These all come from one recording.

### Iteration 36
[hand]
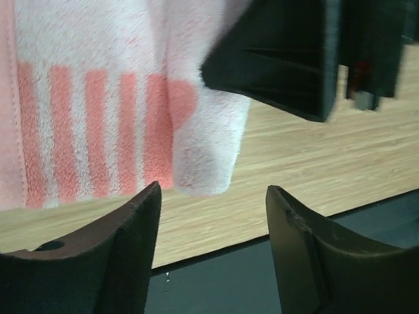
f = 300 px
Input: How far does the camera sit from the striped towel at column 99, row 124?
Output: 18 cm

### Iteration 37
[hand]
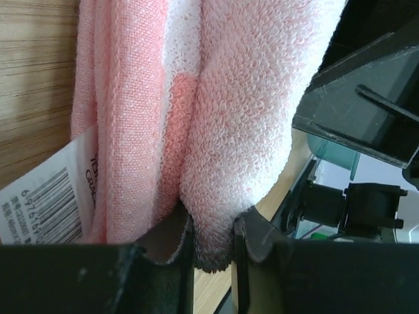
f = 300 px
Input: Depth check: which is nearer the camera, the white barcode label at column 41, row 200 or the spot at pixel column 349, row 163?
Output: the white barcode label at column 41, row 200

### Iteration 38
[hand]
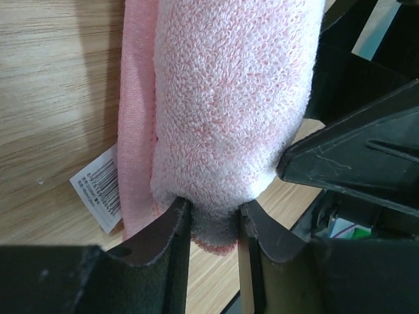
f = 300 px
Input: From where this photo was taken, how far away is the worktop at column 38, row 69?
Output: 10 cm
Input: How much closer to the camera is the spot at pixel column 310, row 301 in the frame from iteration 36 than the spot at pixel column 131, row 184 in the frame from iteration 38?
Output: 5 cm

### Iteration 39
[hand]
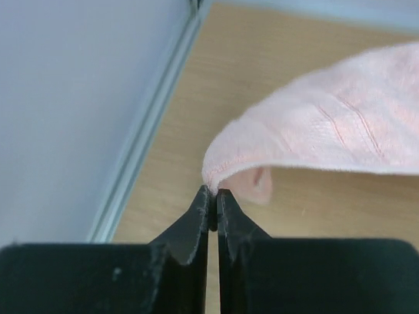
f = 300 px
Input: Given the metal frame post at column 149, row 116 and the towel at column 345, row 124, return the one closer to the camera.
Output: the towel
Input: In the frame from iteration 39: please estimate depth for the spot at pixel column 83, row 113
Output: 45 cm
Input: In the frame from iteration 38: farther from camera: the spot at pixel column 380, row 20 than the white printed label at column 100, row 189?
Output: yes
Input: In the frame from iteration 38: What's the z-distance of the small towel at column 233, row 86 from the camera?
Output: 11 cm
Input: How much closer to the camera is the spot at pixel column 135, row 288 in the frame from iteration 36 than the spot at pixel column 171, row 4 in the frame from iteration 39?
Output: 49 cm
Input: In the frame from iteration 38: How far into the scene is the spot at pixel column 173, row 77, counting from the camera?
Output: 11 cm
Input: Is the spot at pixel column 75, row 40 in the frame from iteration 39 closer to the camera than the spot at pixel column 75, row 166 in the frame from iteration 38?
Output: no
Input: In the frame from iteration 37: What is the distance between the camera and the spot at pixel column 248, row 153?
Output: 11 cm
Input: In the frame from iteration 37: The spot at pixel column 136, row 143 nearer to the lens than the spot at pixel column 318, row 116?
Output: yes
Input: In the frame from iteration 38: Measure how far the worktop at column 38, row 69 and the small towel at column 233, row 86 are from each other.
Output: 6 cm
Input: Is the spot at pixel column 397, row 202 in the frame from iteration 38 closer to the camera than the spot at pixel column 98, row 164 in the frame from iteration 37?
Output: no
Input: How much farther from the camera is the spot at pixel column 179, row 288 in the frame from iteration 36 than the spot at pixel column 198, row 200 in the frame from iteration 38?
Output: 13 cm
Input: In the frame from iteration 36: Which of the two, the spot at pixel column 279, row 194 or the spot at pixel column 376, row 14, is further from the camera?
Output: the spot at pixel column 279, row 194
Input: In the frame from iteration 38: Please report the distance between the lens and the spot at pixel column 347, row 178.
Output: 13 cm
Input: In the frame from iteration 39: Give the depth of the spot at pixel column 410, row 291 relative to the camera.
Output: 3 cm
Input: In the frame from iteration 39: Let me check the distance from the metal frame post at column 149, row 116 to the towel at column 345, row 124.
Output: 37 cm
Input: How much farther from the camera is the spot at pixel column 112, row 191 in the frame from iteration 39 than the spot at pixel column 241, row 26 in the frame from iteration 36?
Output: 39 cm
